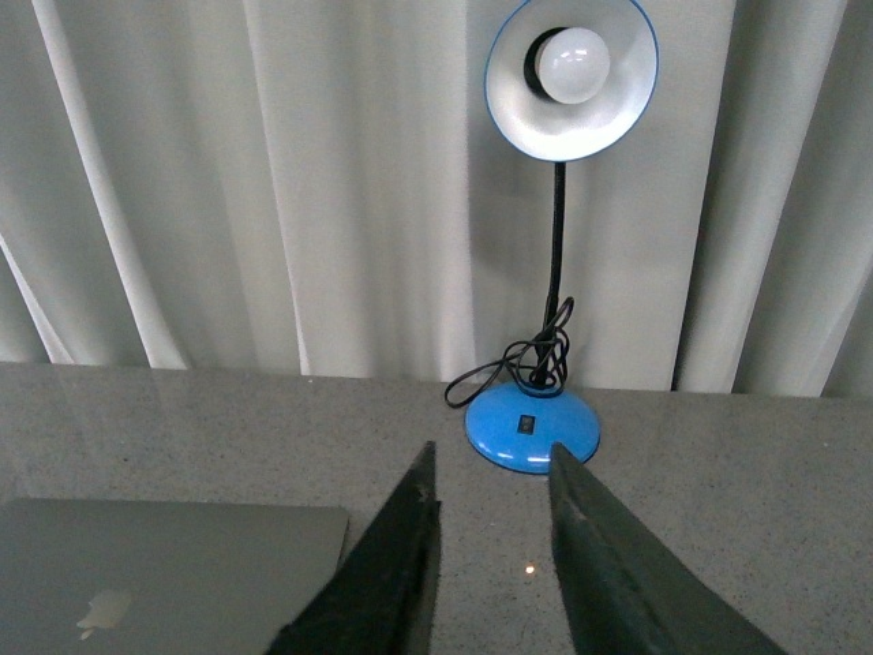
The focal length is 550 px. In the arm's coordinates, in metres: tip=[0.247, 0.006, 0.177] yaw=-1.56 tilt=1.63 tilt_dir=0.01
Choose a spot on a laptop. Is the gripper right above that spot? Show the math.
Laptop: pixel (176, 561)
Spot straight below the gripper: below the picture
Offset right in the picture: about -0.215 m
Offset up in the picture: about 0.210 m
Picture right, in the arm's axes = (cos(yaw), sin(yaw)) = (cos(-1.56), sin(-1.56)) = (0.011, -1.000)
Picture up, in the arm's axes = (-sin(yaw), cos(yaw)) = (1.000, 0.011)
Move = offset right * picture right + offset up * picture up = -0.215 * (0.011, -1.000) + 0.210 * (1.000, 0.011) = (0.208, 0.217) m
New position = tip + move = (0.247, 0.006) + (0.208, 0.217) = (0.455, 0.223) m
Distance to move = sqrt(0.208^2 + 0.217^2) = 0.301 m
Lined up (within 0.02 m)? 0.301 >= 0.02, so no
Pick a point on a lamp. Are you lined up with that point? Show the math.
Lamp: pixel (531, 429)
Spot straight below the gripper: below the picture
Offset right in the picture: about 0.074 m
Offset up in the picture: about 0.343 m
Picture right, in the arm's axes = (cos(yaw), sin(yaw)) = (cos(-1.56), sin(-1.56)) = (0.011, -1.000)
Picture up, in the arm's axes = (-sin(yaw), cos(yaw)) = (1.000, 0.011)
Move = offset right * picture right + offset up * picture up = 0.074 * (0.011, -1.000) + 0.343 * (1.000, 0.011) = (0.344, -0.070) m
New position = tip + move = (0.247, 0.006) + (0.344, -0.070) = (0.591, -0.064) m
Distance to move = sqrt(0.344^2 + (-0.070)^2) = 0.351 m
Lined up (within 0.02 m)? 0.351 >= 0.02, so no
